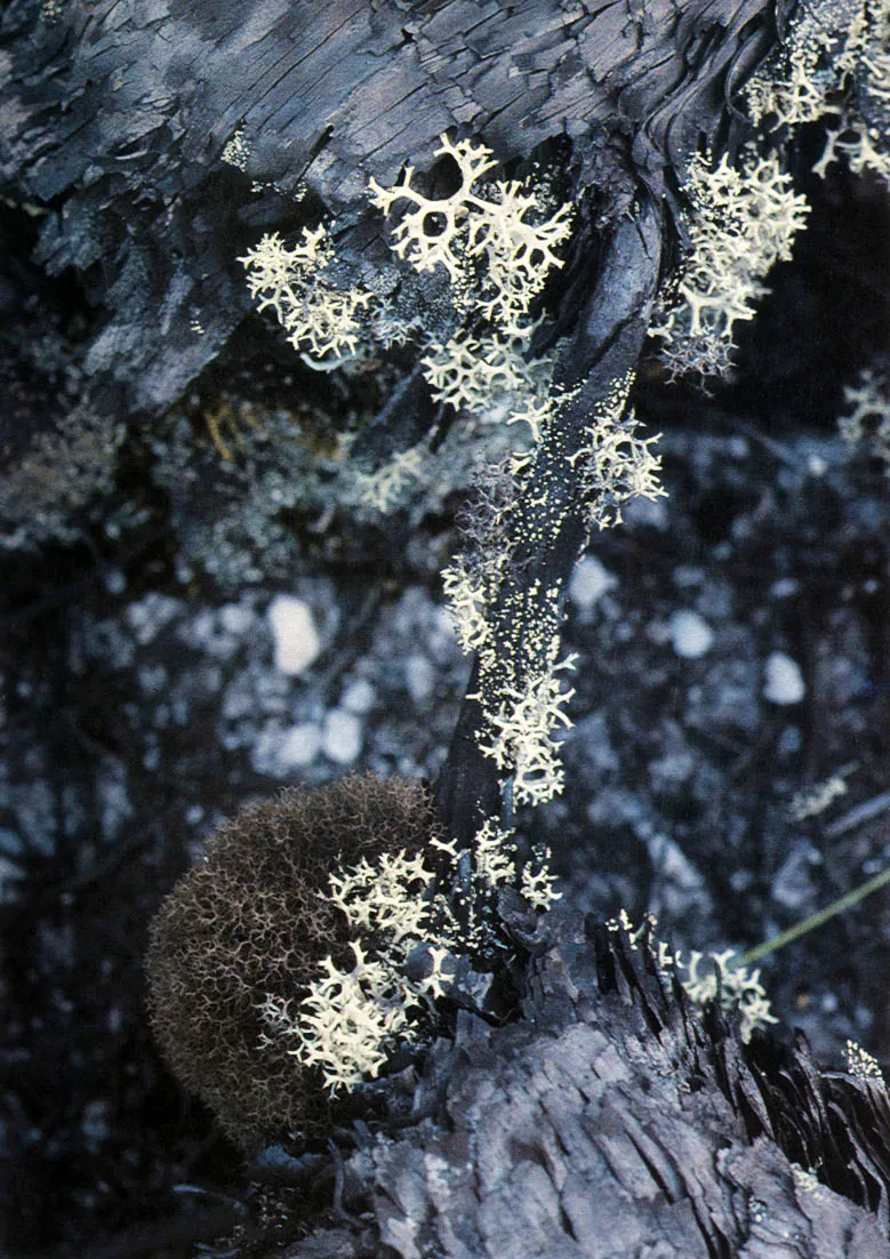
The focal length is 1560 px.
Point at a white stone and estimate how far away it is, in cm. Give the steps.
Pixel: (294, 634)
Edges: (286, 594), (299, 673)
Size in the image = sqrt((299 - 286)^2 + (673 - 594)^2) = 80 px
Physical size ≈ 1.4 cm
Depth = focal length * physical size / size in the image = 1560 * 1.4 / 80 = 27.3 cm
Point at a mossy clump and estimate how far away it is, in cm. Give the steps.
Pixel: (266, 943)
Edges: (200, 1097), (346, 777)
Size in the image = sqrt((346 - 200)^2 + (1097 - 777)^2) = 352 px
Physical size ≈ 4.6 cm
Depth = focal length * physical size / size in the image = 1560 * 4.6 / 352 = 20.4 cm
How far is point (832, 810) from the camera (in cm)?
26.6
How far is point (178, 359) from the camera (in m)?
0.228
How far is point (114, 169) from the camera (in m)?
0.210
